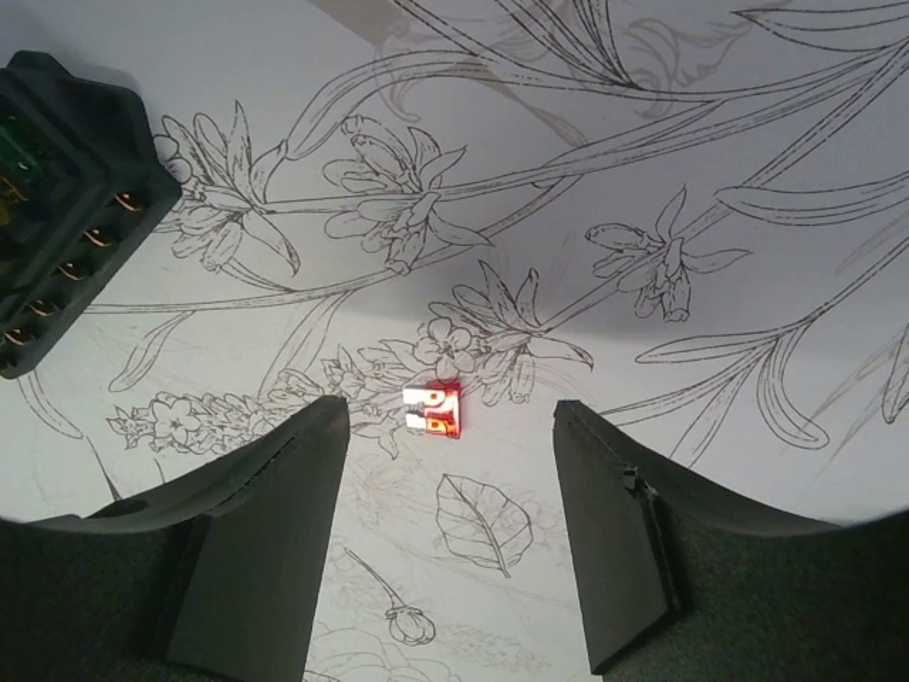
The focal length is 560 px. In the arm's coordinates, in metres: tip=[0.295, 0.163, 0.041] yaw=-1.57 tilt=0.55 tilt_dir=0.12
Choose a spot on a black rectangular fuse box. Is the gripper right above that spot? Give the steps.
Black rectangular fuse box: at (87, 191)
Spot straight below the gripper: (449, 365)
Error right in the image ≈ -0.090 m
Error up in the image ≈ 0.057 m
Image right, in the arm's axes = (cos(yaw), sin(yaw)) = (cos(-1.57), sin(-1.57)) = (0.001, -1.000)
Image up, in the arm's axes = (-sin(yaw), cos(yaw)) = (1.000, 0.001)
Move = error right * image right + error up * image up = -0.090 * (0.001, -1.000) + 0.057 * (1.000, 0.001) = (0.057, 0.090) m
Goal = tip + move = (0.295, 0.163) + (0.057, 0.090) = (0.352, 0.253) m
Distance to move = sqrt(0.057^2 + 0.090^2) = 0.107 m
Lined up (within 0.02 m)? 0.107 >= 0.02, so no
